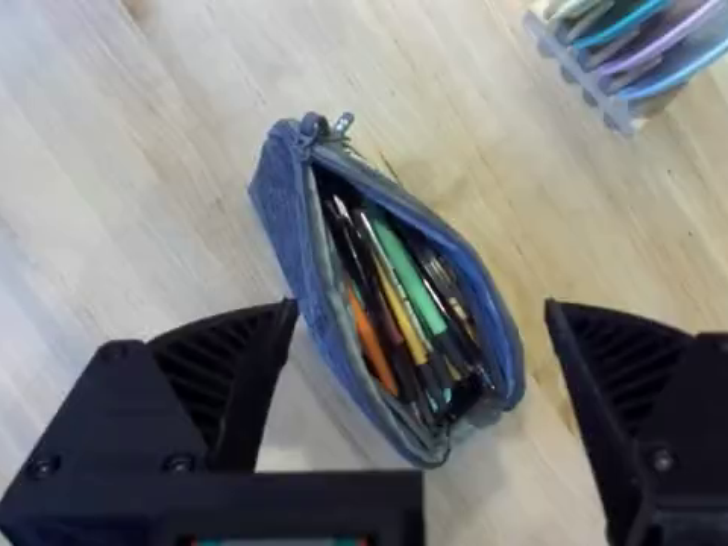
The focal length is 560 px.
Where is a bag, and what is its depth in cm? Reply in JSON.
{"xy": [304, 228], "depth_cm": 31.7}
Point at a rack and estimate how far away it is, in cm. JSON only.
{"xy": [596, 93], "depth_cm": 43.7}
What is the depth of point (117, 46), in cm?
37.5
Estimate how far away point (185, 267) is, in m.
0.373
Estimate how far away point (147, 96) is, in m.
0.377
